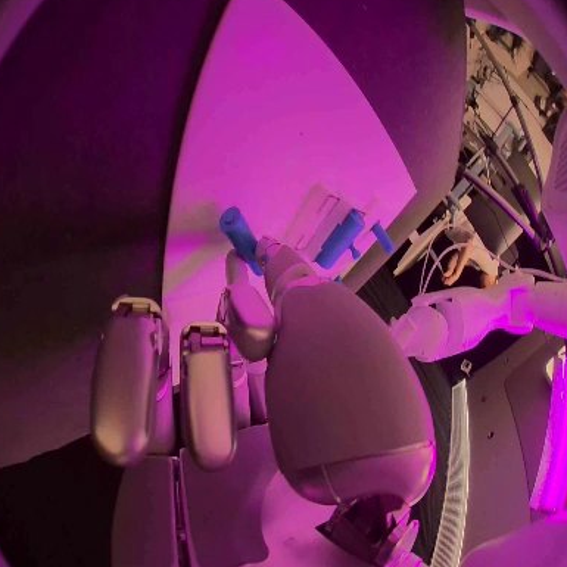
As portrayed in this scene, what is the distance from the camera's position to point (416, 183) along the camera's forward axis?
0.961 feet

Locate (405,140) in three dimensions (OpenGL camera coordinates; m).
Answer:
(0.137, 0.132, -0.181)

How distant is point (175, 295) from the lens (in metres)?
0.15

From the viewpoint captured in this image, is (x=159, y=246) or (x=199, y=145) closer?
(x=199, y=145)

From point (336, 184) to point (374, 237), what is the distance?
223 mm

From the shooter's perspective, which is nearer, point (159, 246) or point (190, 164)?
point (190, 164)

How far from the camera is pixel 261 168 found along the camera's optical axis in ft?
0.38

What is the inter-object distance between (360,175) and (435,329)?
28.5cm

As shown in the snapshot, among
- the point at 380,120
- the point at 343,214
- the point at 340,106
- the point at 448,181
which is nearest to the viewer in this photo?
the point at 340,106

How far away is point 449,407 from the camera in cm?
191.7

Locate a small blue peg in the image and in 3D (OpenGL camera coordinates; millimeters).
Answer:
(237, 231), at (-27, 25, -115)

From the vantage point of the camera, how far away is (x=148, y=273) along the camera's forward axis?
0.12 m

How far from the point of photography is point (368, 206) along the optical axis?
237 mm

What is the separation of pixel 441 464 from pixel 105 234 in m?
2.50

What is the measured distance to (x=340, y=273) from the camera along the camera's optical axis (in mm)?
392

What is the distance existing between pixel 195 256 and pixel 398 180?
0.866ft

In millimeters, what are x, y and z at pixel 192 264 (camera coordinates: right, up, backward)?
(-66, 12, -136)

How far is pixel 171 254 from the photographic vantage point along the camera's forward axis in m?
0.12
